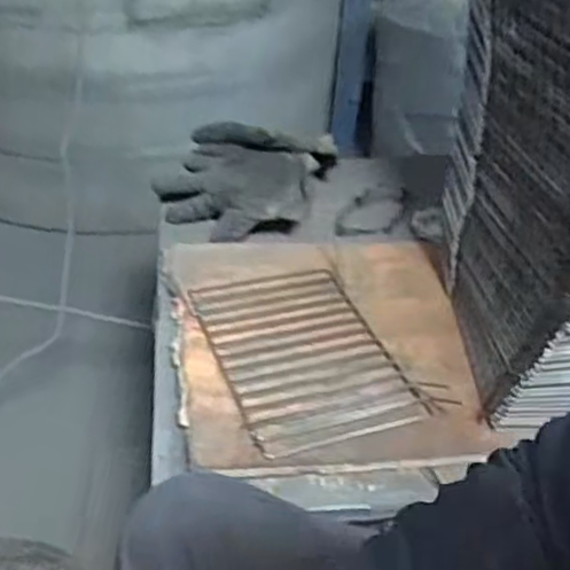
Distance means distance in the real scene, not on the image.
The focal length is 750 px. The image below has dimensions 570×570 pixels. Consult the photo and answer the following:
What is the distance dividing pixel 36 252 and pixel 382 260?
1155 millimetres

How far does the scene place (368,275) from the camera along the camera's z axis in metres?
0.981

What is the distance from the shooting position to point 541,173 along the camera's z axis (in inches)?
28.75

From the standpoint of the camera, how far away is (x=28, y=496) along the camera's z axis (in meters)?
1.316

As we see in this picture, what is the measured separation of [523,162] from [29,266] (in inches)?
58.25

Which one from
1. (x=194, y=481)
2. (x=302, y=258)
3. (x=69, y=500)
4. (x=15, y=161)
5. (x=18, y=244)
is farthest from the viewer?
(x=18, y=244)

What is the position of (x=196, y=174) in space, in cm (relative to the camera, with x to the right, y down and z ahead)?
(-12.6, -15.7, 107.9)

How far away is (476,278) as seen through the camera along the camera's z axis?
0.846 meters

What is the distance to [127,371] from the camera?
1.418m

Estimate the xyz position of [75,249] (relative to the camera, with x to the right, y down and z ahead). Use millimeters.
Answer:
(-505, -85, 1818)

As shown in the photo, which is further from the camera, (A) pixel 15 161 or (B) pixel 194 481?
(A) pixel 15 161

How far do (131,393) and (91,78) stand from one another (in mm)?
712

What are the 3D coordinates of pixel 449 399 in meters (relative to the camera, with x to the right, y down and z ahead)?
(0.172, 0.120, 0.786)

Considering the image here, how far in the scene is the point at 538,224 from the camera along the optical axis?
29.04 inches

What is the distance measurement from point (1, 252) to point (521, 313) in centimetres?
149.4

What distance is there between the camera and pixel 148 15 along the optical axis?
149.7 cm

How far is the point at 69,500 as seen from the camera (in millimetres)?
1352

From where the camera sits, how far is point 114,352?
1424 mm

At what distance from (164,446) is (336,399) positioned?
0.600ft

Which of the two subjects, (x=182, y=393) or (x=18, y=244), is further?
(x=18, y=244)

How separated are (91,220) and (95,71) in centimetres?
33.7

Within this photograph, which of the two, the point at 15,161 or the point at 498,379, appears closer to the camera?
the point at 498,379

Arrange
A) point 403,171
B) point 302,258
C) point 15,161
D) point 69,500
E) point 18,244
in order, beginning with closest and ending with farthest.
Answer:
1. point 302,258
2. point 403,171
3. point 69,500
4. point 15,161
5. point 18,244
